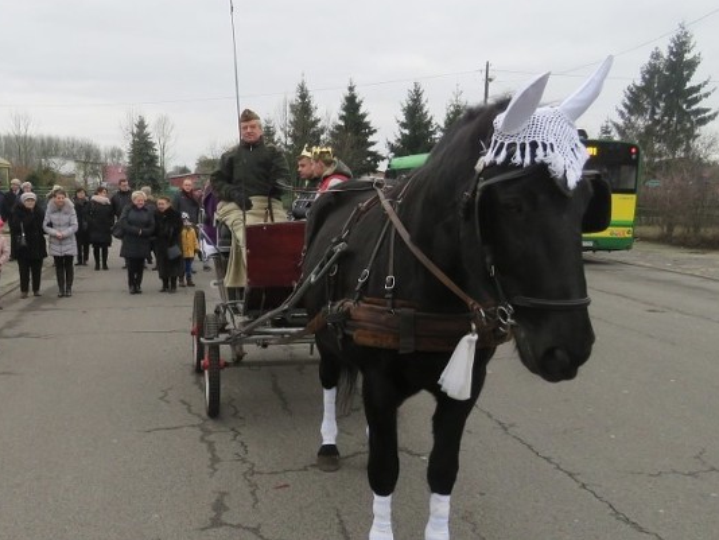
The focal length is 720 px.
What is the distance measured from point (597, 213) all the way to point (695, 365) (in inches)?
225

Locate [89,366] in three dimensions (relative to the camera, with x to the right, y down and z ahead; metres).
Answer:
(-2.80, 1.01, 7.18)

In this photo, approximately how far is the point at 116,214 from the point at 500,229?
1518 centimetres

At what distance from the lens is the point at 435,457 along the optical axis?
3156 mm

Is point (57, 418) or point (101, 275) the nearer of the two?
point (57, 418)

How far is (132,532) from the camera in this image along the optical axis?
3567 mm

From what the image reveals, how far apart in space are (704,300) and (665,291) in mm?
1217

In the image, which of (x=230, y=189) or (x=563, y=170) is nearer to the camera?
(x=563, y=170)

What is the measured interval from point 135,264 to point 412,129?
3782cm

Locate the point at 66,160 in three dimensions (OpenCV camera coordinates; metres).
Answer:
(-25.43, -9.50, 60.69)

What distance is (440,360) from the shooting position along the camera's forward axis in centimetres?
301

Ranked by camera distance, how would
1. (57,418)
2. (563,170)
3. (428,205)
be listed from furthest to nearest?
(57,418)
(428,205)
(563,170)

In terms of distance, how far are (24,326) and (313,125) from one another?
38531 millimetres

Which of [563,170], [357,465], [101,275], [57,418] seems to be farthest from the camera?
[101,275]

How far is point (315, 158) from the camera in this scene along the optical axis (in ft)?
19.9

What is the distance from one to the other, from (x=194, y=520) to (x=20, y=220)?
32.0ft

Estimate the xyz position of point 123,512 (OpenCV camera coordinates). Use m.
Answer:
(-1.30, 1.34, 3.80)

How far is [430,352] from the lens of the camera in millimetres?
2952

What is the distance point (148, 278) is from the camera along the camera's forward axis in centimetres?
1514

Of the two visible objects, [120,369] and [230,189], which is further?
[120,369]

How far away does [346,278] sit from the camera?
3562 mm

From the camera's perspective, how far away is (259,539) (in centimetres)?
357

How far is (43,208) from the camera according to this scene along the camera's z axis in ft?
43.3
